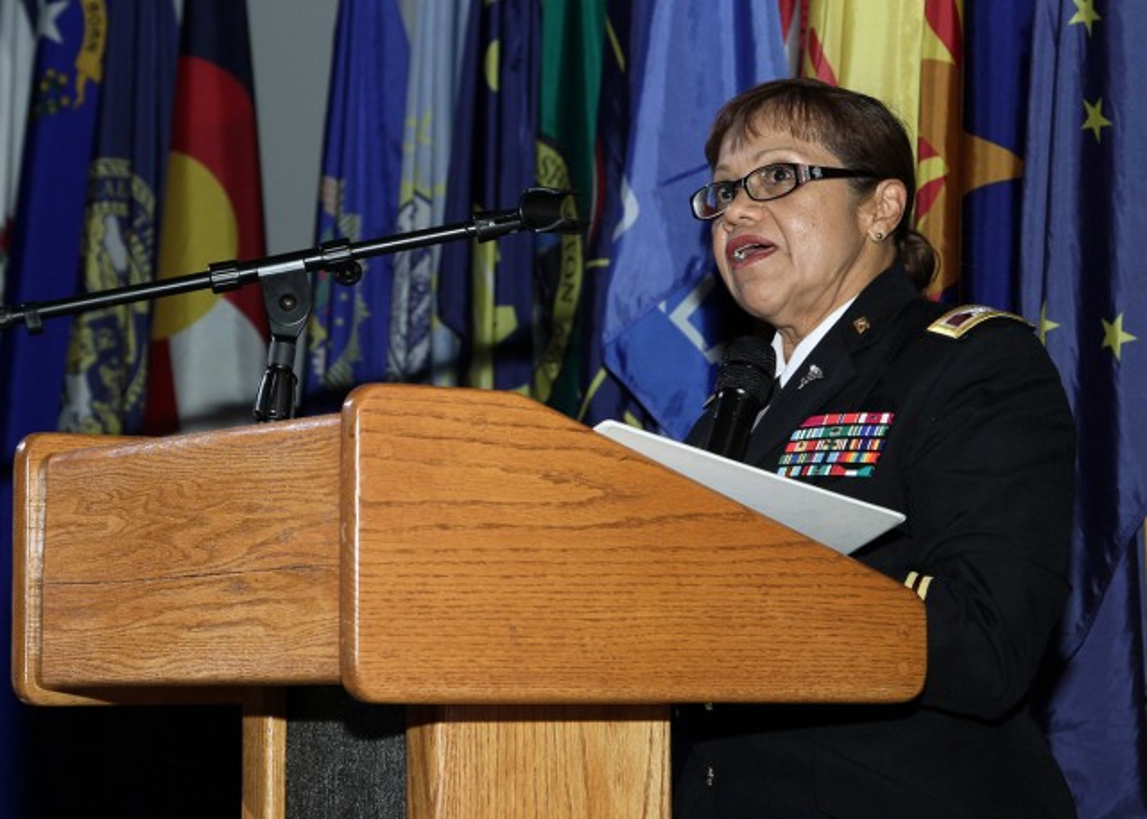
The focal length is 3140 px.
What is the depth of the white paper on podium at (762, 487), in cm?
234.5
